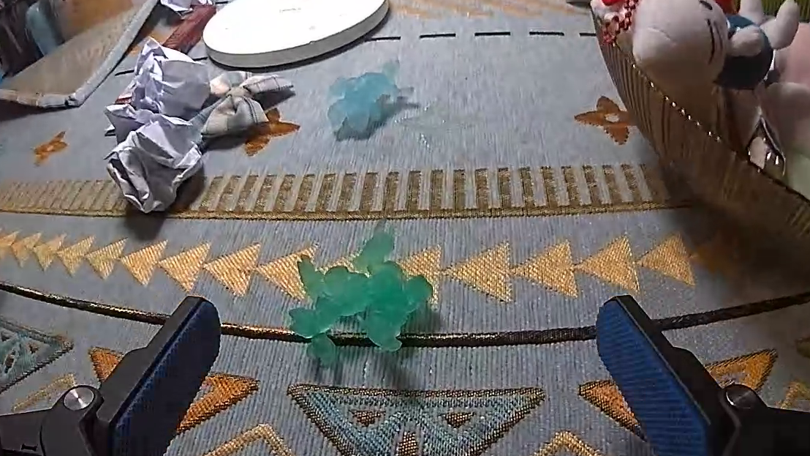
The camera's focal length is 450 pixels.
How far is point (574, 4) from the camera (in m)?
0.344
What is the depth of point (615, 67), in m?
0.164
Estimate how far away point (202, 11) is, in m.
0.372
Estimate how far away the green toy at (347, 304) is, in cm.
16.1
